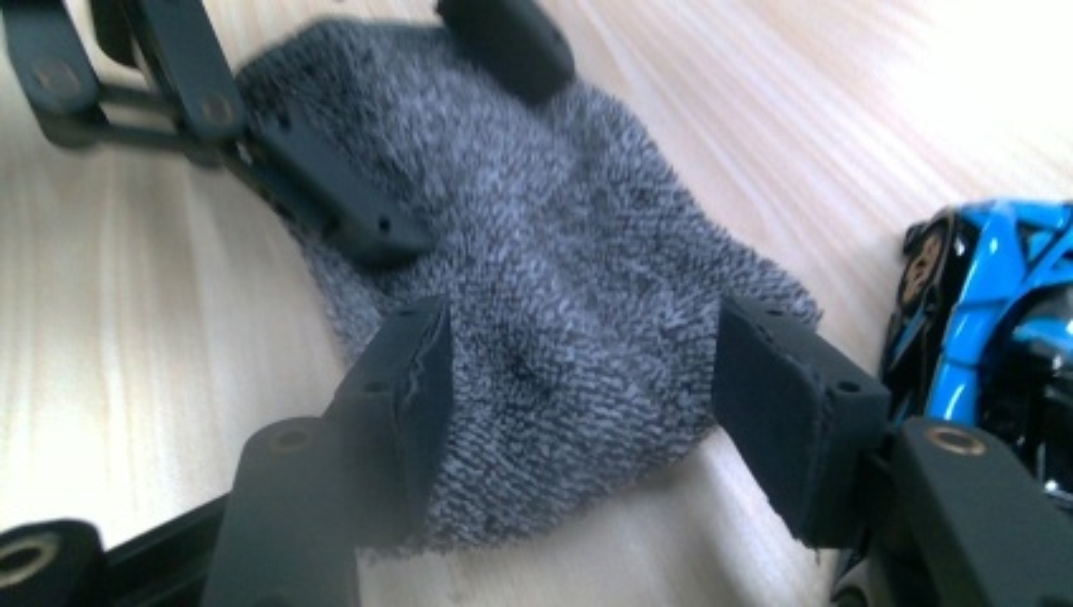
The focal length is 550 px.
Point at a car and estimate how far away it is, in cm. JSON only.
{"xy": [988, 317], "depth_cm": 11.2}
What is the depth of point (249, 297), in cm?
15.7
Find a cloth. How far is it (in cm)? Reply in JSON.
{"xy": [558, 292], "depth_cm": 10.9}
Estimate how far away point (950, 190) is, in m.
0.16
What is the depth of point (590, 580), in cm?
11.4
